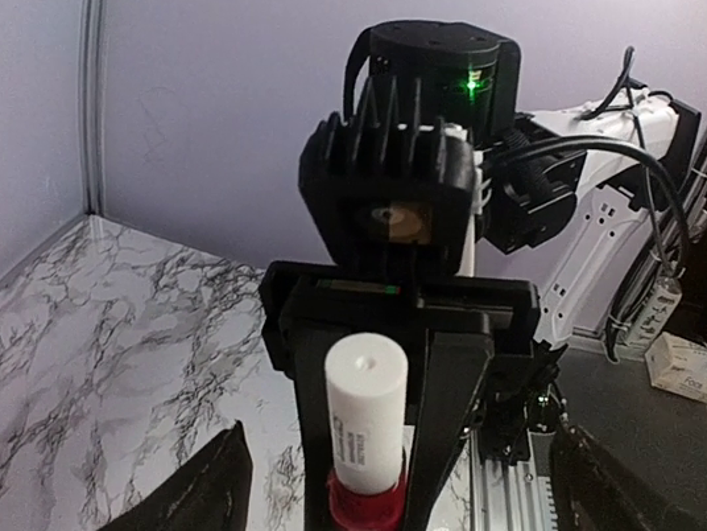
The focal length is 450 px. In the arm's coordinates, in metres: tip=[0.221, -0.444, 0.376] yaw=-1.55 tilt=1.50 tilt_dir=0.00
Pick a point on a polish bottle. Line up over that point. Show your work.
Polish bottle: pixel (366, 507)
Spot straight below the gripper: (398, 458)
Gap right in the image: about -0.004 m
Gap up in the image: about -0.008 m
Image right, in the arm's axes = (cos(yaw), sin(yaw)) = (cos(-1.55), sin(-1.55)) = (0.021, -1.000)
Image up, in the arm's axes = (-sin(yaw), cos(yaw)) = (1.000, 0.021)
Move = gap right * image right + gap up * image up = -0.004 * (0.021, -1.000) + (-0.008) * (1.000, 0.021) = (-0.008, 0.004) m
Goal = tip + move = (0.221, -0.444) + (-0.008, 0.004) = (0.213, -0.440) m
Length of the move = sqrt((-0.008)^2 + 0.004^2) = 0.009 m
Lined up to begin with (within 0.02 m)? 0.009 < 0.02, so yes
